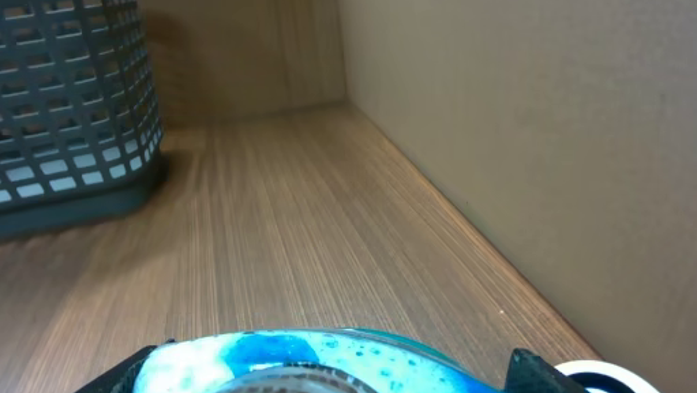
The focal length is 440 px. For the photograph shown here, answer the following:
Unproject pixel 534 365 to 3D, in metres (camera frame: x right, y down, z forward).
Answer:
(0.035, 0.032, 0.083)

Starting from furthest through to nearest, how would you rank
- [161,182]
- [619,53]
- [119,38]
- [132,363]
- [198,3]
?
[198,3] > [161,182] > [119,38] > [619,53] > [132,363]

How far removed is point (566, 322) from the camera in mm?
310

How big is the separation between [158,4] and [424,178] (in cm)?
54.9

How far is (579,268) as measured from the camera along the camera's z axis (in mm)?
289

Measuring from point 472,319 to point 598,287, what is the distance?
8.6 cm

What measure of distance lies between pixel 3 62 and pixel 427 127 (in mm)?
440

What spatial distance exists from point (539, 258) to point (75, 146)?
48.4 centimetres

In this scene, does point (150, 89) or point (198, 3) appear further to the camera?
point (198, 3)

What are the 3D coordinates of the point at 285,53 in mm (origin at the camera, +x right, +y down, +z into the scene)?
(-116, -263, 821)

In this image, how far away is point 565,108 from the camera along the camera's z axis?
0.897 feet

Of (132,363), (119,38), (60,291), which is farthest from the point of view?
(119,38)

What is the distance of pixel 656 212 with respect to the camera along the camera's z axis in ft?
0.72

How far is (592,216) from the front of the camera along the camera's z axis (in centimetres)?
26.8

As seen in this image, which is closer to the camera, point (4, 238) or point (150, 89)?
point (4, 238)

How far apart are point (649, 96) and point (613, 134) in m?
0.03

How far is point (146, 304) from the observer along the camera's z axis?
0.37 m

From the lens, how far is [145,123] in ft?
1.83

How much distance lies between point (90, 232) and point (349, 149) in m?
0.35

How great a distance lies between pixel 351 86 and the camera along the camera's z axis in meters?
0.83

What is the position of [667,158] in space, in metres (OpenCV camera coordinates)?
(0.150, -0.018, 0.209)

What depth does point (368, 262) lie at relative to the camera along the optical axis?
39.6cm

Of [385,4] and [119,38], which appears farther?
[385,4]
